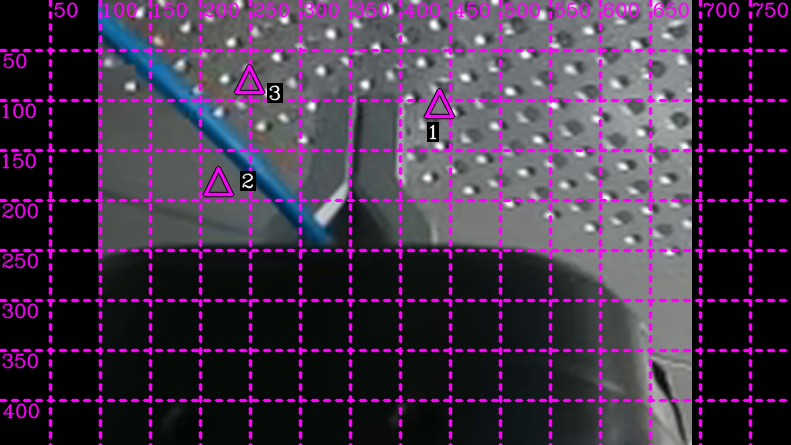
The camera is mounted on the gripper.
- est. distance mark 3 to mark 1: 84 millimetres
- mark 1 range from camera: 444 millimetres
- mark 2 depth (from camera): 496 millimetres
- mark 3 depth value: 452 millimetres
